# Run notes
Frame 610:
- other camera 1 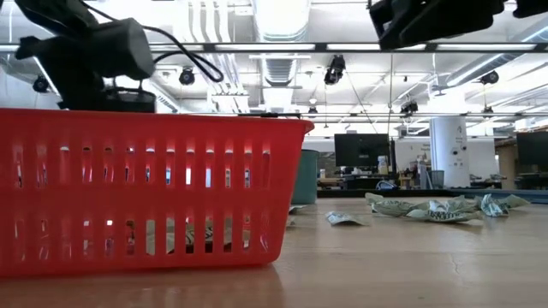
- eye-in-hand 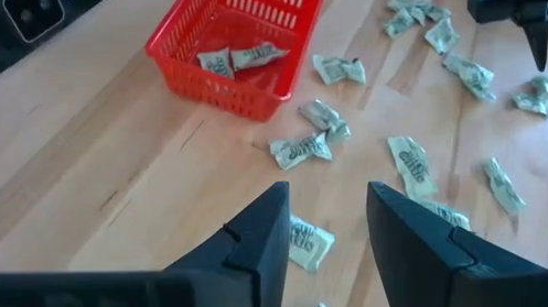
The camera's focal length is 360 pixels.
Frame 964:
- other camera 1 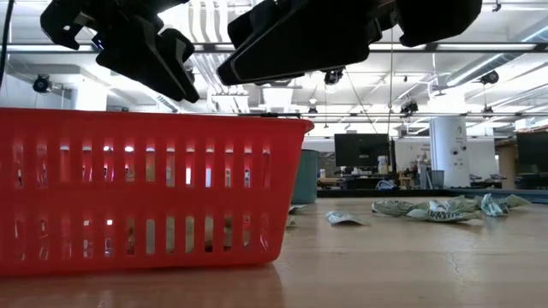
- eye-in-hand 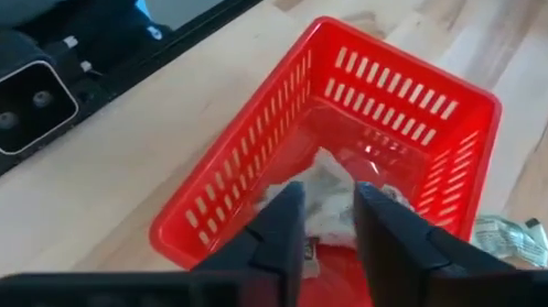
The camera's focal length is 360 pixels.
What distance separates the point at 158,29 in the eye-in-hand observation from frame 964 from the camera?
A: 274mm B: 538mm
B
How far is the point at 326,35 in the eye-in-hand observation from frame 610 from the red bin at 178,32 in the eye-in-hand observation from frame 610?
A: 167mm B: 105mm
A
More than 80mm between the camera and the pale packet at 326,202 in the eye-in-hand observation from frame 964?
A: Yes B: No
A
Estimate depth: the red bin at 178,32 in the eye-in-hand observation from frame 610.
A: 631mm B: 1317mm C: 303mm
C
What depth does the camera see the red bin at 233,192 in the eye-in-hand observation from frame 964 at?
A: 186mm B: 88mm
A
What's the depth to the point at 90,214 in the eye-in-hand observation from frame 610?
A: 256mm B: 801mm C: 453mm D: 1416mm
A
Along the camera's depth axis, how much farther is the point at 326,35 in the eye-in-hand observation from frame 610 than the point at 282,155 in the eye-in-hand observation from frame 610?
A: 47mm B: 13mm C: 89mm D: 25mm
C
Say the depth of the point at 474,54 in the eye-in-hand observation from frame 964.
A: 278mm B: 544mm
A
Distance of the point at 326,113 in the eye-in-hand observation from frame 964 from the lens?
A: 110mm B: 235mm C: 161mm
B
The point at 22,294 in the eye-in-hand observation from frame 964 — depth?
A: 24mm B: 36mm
B
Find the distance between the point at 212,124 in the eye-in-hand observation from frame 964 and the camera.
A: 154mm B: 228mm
B
